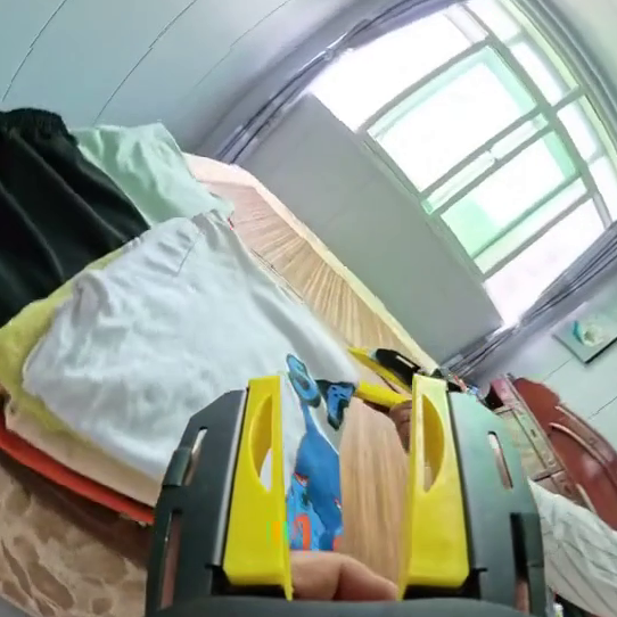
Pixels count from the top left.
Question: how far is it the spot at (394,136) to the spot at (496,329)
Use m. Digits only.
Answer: 2.33

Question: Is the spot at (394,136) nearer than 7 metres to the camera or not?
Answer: yes

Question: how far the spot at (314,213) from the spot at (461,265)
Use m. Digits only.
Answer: 1.55

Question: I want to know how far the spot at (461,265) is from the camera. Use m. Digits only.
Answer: 3.09

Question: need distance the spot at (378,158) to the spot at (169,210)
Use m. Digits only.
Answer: 2.72

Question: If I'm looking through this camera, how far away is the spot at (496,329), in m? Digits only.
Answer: 3.27

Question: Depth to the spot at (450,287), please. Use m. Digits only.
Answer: 3.17

